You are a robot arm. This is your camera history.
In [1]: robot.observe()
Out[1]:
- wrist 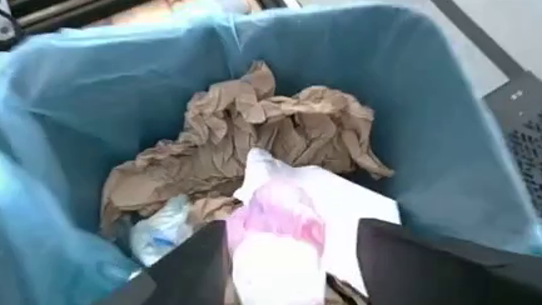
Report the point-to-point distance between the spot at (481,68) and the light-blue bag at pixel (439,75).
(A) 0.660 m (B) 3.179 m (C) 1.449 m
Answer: (C) 1.449 m
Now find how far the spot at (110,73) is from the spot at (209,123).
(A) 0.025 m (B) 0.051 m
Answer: (B) 0.051 m
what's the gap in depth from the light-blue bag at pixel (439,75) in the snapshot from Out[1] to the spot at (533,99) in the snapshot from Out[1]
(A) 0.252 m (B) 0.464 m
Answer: (B) 0.464 m
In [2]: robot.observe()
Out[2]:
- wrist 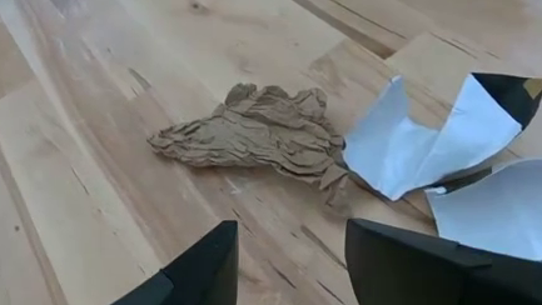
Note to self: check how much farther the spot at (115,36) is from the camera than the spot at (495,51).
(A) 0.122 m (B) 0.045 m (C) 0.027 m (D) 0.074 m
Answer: (D) 0.074 m
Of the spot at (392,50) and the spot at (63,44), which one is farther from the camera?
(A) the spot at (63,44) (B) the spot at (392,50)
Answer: (A) the spot at (63,44)
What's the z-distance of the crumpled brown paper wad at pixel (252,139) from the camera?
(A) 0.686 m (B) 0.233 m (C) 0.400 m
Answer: (B) 0.233 m
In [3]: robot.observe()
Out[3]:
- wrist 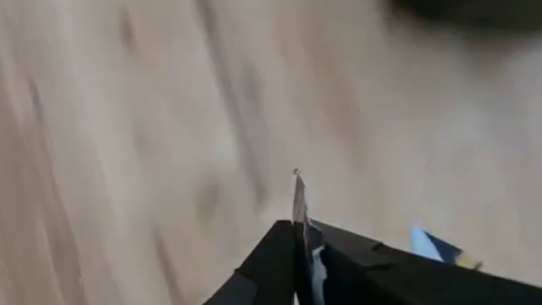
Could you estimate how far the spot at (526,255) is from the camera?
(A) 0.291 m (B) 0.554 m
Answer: (A) 0.291 m
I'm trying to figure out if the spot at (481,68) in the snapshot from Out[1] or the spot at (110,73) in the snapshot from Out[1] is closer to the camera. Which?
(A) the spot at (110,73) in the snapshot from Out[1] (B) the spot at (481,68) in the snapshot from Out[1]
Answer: (A) the spot at (110,73) in the snapshot from Out[1]
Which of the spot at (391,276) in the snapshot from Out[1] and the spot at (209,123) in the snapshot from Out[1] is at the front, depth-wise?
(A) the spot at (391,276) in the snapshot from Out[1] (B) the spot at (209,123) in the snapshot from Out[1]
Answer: (A) the spot at (391,276) in the snapshot from Out[1]
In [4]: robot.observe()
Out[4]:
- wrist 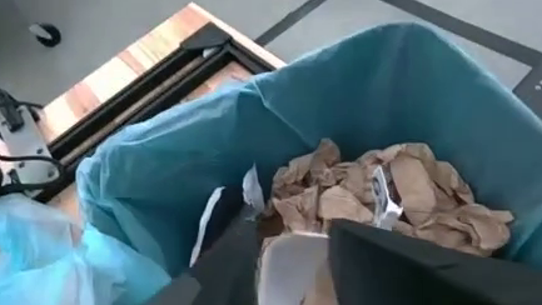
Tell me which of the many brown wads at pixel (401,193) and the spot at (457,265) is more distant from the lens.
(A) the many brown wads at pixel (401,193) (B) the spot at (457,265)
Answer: (A) the many brown wads at pixel (401,193)
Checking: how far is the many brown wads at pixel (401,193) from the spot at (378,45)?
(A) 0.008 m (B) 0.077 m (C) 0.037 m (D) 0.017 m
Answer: (B) 0.077 m
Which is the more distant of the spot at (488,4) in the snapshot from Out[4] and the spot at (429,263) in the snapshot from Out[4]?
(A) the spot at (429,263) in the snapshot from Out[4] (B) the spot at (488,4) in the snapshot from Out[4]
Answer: (B) the spot at (488,4) in the snapshot from Out[4]
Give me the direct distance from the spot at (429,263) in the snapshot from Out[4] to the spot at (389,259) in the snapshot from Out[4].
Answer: 0.011 m
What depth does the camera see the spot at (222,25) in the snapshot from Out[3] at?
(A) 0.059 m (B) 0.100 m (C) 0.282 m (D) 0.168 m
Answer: (C) 0.282 m
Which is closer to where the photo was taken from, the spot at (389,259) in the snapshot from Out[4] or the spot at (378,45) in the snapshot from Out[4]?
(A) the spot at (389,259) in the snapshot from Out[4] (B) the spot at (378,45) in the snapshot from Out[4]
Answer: (A) the spot at (389,259) in the snapshot from Out[4]
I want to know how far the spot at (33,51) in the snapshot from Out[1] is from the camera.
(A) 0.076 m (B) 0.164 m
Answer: (B) 0.164 m
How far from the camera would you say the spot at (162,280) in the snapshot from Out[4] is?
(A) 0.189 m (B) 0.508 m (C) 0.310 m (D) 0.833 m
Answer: (A) 0.189 m
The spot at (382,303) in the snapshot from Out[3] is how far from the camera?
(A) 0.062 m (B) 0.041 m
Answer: (A) 0.062 m
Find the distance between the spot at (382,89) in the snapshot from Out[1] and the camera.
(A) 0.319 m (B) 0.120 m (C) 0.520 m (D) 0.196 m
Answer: (D) 0.196 m
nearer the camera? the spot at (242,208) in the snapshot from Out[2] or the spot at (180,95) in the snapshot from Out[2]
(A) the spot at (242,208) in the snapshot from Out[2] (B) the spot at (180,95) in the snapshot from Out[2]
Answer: (A) the spot at (242,208) in the snapshot from Out[2]
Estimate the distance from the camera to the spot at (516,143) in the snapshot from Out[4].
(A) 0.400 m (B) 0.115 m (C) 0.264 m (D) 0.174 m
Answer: (D) 0.174 m
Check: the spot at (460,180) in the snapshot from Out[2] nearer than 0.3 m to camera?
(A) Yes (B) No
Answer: (A) Yes
